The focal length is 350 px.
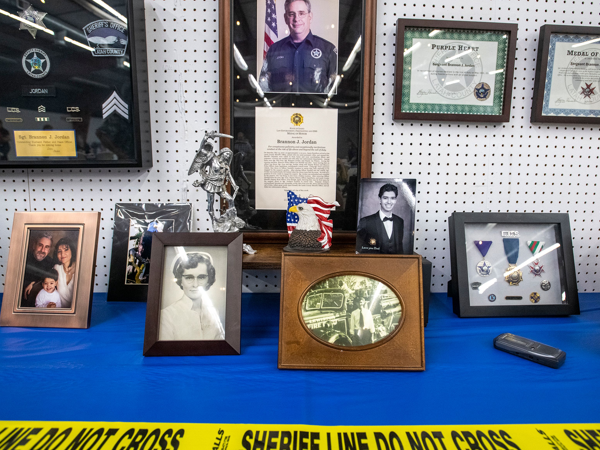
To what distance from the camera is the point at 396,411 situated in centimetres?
69

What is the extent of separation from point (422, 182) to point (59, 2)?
4.52 feet

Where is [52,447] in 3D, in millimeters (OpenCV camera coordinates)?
(-417, 376, 615)

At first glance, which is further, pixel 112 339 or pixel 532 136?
pixel 532 136

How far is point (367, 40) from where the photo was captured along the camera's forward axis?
1183mm

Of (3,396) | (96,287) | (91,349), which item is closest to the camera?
(3,396)

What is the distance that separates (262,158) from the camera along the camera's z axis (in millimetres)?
1244

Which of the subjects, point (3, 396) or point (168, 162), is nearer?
point (3, 396)

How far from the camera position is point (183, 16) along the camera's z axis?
1.22m

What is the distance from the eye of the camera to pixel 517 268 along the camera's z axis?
3.81ft

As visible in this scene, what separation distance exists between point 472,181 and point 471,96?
0.31 m

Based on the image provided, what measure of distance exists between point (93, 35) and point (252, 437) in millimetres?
1291

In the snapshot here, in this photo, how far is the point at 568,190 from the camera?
1.31m

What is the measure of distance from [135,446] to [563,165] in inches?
62.0

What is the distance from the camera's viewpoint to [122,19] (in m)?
1.16

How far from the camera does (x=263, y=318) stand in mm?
1147

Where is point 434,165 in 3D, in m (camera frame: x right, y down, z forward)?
(0.50, -0.23, 1.29)

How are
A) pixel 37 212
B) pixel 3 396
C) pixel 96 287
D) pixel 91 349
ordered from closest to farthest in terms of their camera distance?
pixel 3 396 < pixel 91 349 < pixel 37 212 < pixel 96 287

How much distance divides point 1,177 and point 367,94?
135 cm

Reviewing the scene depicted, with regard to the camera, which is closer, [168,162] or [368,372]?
[368,372]

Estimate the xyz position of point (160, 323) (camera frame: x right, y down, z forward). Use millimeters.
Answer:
(-357, 253, 924)

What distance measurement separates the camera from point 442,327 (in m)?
1.07

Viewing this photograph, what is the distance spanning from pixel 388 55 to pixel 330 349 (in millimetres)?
1015
